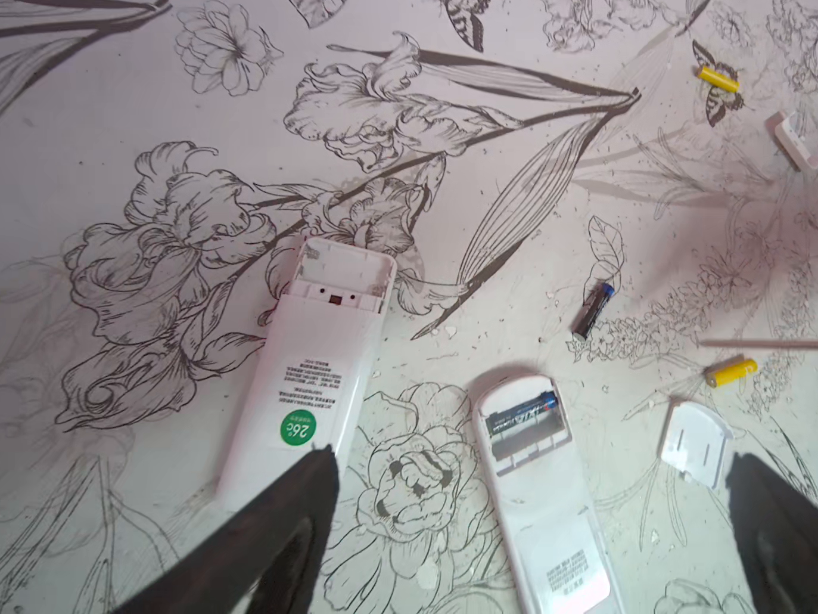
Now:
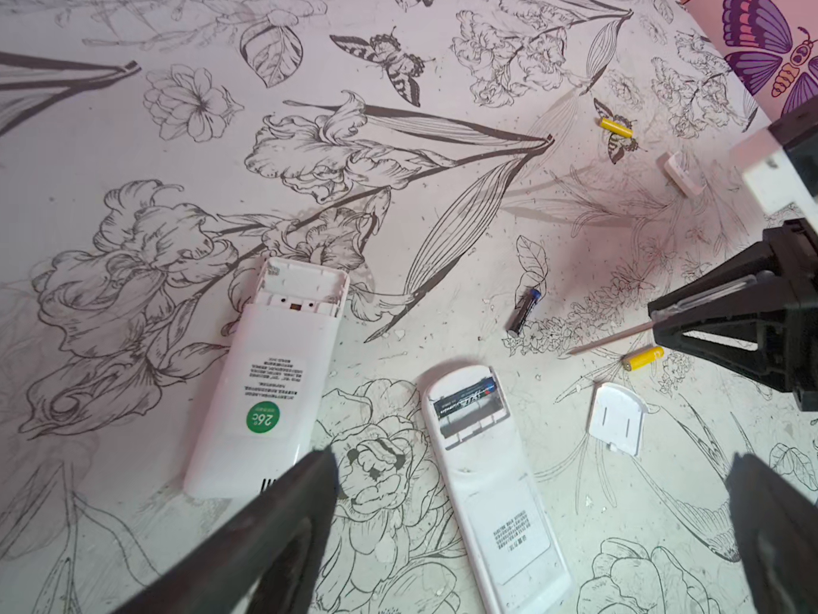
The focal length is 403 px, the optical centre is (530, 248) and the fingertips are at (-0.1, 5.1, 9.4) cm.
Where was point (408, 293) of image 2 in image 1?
[461, 283]
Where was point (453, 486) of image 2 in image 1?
[503, 515]
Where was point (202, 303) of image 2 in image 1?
[238, 287]
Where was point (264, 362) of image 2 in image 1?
[300, 364]
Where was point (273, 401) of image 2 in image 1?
[309, 410]
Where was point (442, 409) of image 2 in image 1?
[495, 426]
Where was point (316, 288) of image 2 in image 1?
[359, 276]
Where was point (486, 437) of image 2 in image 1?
[543, 464]
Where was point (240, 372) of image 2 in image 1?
[275, 374]
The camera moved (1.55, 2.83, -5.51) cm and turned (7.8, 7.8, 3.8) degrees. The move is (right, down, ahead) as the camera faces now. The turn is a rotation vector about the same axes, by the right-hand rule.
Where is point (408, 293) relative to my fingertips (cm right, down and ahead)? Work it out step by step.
In image 1: (461, 283)
Lens distortion: small
Without the rotation = (461, 283) rotated by (-7.8, -7.8, -3.8) degrees = (405, 348)
Parallax in y = 348 - 293 = 55 px
Pixels from centre = 348 - 248 = 100 px
Depth = (focal length * move down - pixels from centre * move ahead) / parallax = (403 * 2.83 - 100 * (-5.51)) / 55 = (1140.49 - (-551)) / 55 = 1691.49 / 55 = 30.8 cm
Right of the camera ≈ -9.3 cm
Down from the camera ≈ 3.2 cm
From the fingertips = (right, down, depth) - fingertips = (-9.3, 3.2, 30.8) - (-0.1, 5.1, 9.4) = (-9.2, -1.9, 21.4) cm
If I closed now, would that point be between the fingertips? no
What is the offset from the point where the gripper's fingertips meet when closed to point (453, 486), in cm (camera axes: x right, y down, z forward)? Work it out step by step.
In image 1: (503, 515)
Lens distortion: small
Without the rotation = (503, 515) rotated by (-7.8, -7.8, -3.8) degrees = (463, 611)
Parallax in y = 611 - 486 = 125 px
Pixels from centre = 611 - 248 = 363 px
Depth = (focal length * move down - pixels from centre * move ahead) / parallax = (403 * 2.83 - 363 * (-5.51)) / 125 = (1140.49 - (-2000.13)) / 125 = 3140.62 / 125 = 25.1 cm
Right of the camera ≈ -4.8 cm
Down from the camera ≈ 13.9 cm
From the fingertips = (right, down, depth) - fingertips = (-4.8, 13.9, 25.1) - (-0.1, 5.1, 9.4) = (-4.7, 8.8, 15.7) cm
If I closed now, would that point be between the fingertips? no
